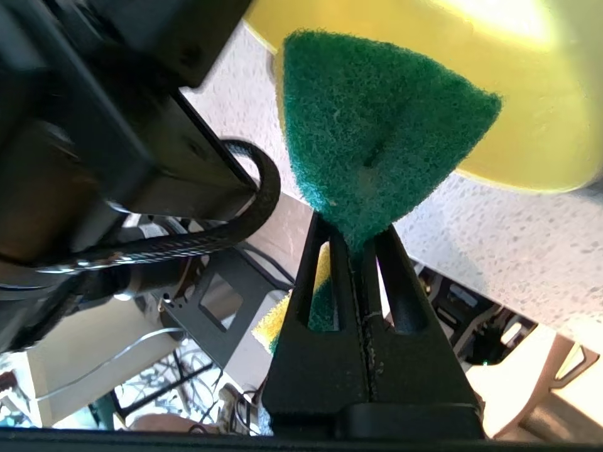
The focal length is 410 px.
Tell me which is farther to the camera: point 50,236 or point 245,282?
point 245,282

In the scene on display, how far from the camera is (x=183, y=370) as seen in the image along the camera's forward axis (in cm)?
249.5

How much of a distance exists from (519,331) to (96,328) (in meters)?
1.708

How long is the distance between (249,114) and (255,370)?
0.960 feet

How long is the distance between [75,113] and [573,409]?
1457 millimetres

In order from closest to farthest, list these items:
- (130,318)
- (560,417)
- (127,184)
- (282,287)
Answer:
(127,184)
(282,287)
(560,417)
(130,318)

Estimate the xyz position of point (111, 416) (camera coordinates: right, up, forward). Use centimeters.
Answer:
(-85.6, -85.8, 182.1)

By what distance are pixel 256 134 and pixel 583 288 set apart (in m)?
0.304

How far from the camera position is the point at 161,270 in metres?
0.495

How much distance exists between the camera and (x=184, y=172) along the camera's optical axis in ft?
0.339

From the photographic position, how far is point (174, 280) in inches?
20.21

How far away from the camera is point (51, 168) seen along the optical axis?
11.3cm

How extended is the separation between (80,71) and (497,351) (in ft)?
3.681

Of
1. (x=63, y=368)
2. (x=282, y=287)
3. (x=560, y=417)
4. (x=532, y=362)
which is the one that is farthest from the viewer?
(x=63, y=368)

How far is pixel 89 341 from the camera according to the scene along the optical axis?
1.751 m

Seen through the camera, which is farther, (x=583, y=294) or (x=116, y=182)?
(x=583, y=294)

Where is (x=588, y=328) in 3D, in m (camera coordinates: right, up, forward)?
(0.200, -0.071, 0.274)

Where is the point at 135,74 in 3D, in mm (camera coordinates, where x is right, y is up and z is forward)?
(-47, 43, 116)

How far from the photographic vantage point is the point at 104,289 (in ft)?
1.446

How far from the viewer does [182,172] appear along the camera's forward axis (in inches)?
4.04

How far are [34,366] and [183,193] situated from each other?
5.463 ft

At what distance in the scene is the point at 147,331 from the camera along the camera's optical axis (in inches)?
74.80

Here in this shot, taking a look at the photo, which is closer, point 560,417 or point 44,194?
point 44,194
